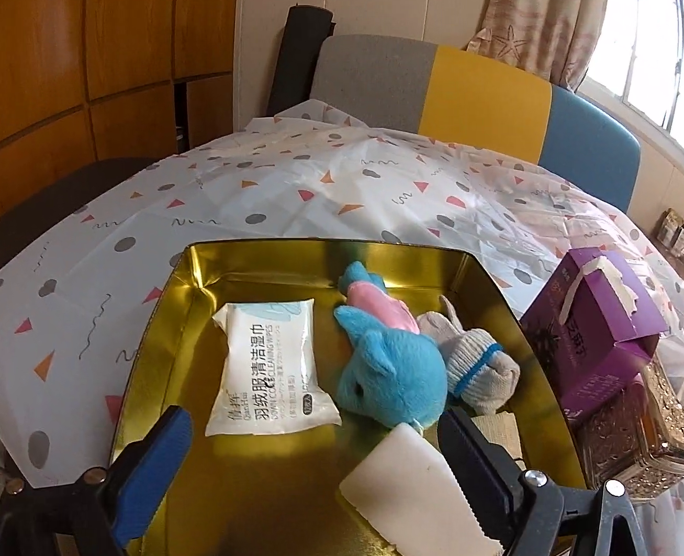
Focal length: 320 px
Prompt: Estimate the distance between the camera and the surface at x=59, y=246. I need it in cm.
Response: 33.1cm.

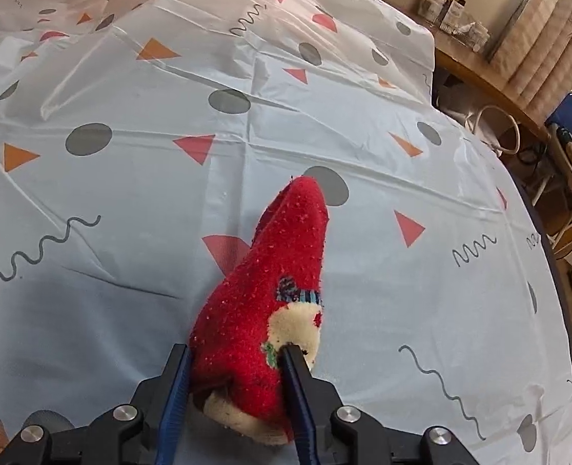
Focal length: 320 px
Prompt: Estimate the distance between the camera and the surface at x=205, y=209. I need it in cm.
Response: 15.7cm.

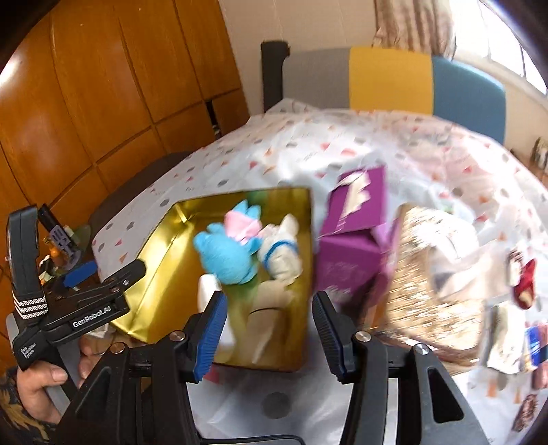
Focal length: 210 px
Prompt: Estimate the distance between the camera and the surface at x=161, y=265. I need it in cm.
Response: 34.9cm.

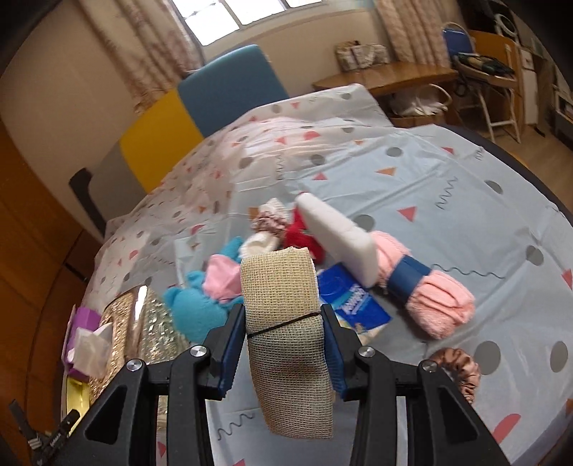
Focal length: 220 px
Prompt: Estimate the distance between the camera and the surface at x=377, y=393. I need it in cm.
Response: 5.4cm.

